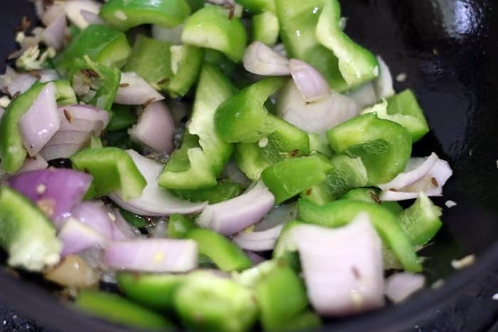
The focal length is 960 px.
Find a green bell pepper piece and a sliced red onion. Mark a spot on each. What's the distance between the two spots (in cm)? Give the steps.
Green bell pepper piece: at (208, 143), depth ≈ 34.9 cm
Sliced red onion: at (341, 266), depth ≈ 29.6 cm
Offset in the image plane ≈ 5.8 cm
Depth offset = 34.9 - 29.6 = 5.3 cm
Total distance = sqrt(offset in the image plane^2 + depth offset^2) = sqrt(5.8^2 + 5.3^2) = 7.9 cm
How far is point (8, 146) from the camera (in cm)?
33.4
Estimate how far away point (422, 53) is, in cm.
38.9
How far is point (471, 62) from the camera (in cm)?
37.4
